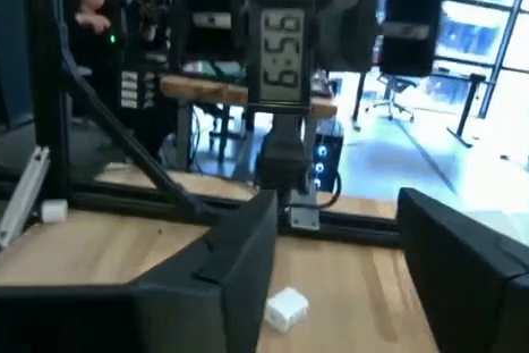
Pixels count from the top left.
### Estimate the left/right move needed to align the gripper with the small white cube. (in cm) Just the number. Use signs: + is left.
3.9

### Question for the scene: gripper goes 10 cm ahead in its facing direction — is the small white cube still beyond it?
Yep.

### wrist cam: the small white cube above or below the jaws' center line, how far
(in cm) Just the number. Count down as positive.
28.8

